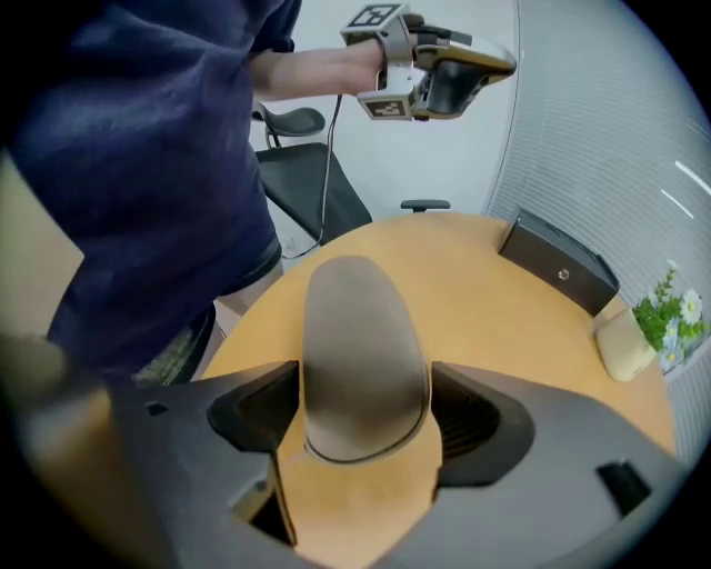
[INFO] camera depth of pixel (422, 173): 70.5 centimeters
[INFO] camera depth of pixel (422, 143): 61.3 centimeters
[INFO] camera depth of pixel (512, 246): 23.8 centimeters
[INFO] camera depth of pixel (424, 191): 76.1 centimeters
